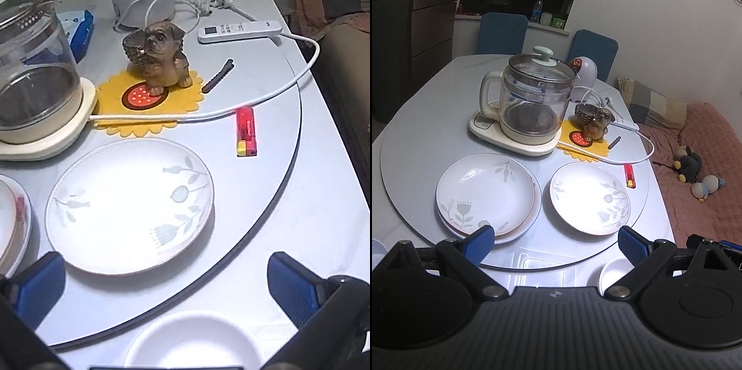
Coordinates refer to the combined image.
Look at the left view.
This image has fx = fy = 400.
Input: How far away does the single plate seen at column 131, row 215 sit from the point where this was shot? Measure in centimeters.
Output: 44.9 cm
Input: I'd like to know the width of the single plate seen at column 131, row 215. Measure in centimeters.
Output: 18.7 cm
